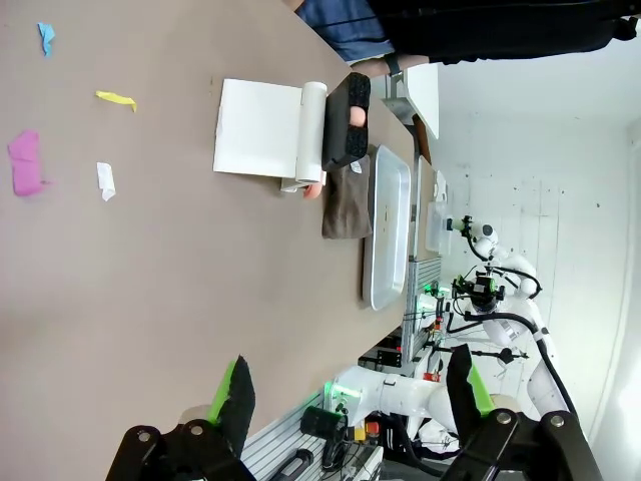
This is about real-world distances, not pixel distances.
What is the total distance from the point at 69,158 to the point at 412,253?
197.1cm

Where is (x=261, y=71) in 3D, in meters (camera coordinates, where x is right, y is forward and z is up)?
(-0.073, 0.411, 0.215)

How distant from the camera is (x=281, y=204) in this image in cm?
47.5

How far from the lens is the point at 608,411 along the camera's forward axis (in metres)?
2.59

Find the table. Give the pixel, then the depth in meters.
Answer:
[151,280], 0.296 meters

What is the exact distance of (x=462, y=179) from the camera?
3.49 meters

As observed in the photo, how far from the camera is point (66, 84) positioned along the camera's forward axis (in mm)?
202

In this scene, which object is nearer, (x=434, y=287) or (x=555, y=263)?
(x=434, y=287)

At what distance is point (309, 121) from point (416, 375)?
2.01 m

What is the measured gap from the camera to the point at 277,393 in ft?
1.61

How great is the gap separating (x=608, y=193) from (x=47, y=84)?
3973 mm

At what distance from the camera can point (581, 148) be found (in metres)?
2.86

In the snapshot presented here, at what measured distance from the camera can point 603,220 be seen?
278.8 centimetres

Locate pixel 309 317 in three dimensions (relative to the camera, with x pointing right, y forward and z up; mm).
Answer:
(-17, 563, -112)

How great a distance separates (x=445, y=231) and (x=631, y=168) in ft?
7.94

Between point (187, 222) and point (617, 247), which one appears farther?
point (617, 247)

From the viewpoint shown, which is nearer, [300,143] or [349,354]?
[300,143]

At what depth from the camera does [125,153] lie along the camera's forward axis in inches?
10.29
